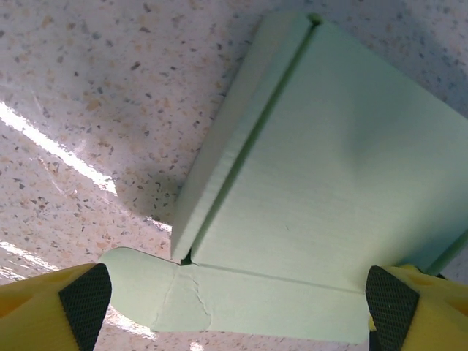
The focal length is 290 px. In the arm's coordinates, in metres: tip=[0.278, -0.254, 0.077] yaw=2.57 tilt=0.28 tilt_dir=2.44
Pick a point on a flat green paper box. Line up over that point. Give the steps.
Flat green paper box: pixel (329, 168)
Spot straight below the gripper: (219, 227)
Gap right in the image ≈ 0.046 m
Gap up in the image ≈ 0.020 m
Image right, in the arm's axes = (cos(yaw), sin(yaw)) = (cos(2.57), sin(2.57)) = (-0.841, 0.541)
Image up, in the arm's axes = (-sin(yaw), cos(yaw)) = (-0.541, -0.841)
Move = gap right × image right + gap up × image up = 0.046 × (-0.841, 0.541) + 0.020 × (-0.541, -0.841) = (-0.050, 0.008) m
Goal = tip + move = (0.278, -0.254) + (-0.050, 0.008) = (0.228, -0.246) m
Length of the move = √((-0.050)² + 0.008²) = 0.051 m
Already lined up (within 0.02 m)? 0.051 ≥ 0.02, so no
